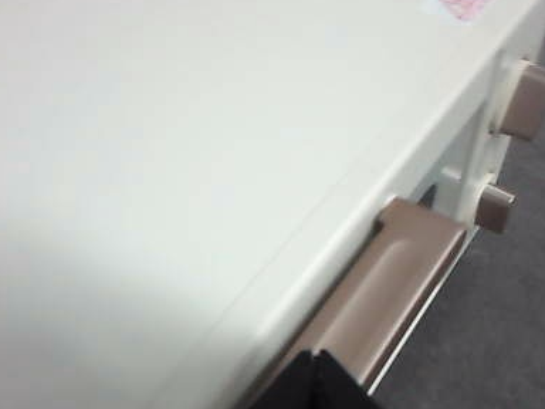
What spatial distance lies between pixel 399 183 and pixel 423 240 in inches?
0.96

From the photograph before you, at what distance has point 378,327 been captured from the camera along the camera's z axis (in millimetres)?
170

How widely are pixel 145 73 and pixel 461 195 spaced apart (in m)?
0.160

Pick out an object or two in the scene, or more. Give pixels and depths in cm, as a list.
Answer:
- handle (395, 286): 17.9 cm

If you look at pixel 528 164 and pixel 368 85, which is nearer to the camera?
pixel 368 85

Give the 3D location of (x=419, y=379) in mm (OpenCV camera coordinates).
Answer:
(89, 107, 382)

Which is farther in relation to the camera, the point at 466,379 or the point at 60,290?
the point at 466,379

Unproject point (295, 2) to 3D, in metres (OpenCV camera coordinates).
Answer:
(0.010, -0.080, 0.261)

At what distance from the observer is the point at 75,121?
0.217 m

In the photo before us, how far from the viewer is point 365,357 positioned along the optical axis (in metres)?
0.165

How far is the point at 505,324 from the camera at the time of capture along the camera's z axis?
40.2 cm

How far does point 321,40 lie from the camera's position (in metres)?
0.244

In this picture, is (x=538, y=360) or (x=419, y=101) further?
(x=538, y=360)

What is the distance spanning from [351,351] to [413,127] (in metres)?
0.082

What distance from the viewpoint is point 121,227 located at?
186 mm

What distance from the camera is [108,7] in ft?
0.867

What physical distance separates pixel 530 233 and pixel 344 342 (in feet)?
1.069

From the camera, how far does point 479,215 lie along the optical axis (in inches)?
13.99
